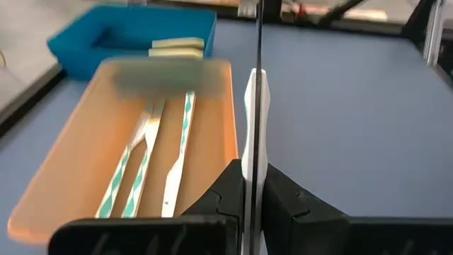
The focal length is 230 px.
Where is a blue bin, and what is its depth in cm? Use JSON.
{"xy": [93, 42], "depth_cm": 45.8}
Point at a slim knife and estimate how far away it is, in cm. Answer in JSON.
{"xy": [257, 120], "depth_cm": 8.5}
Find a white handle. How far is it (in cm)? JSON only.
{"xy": [262, 150], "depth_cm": 8.4}
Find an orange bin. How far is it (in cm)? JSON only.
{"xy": [78, 170], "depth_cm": 26.2}
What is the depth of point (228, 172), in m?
0.090
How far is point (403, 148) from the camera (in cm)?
33.8
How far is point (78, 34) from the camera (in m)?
0.418
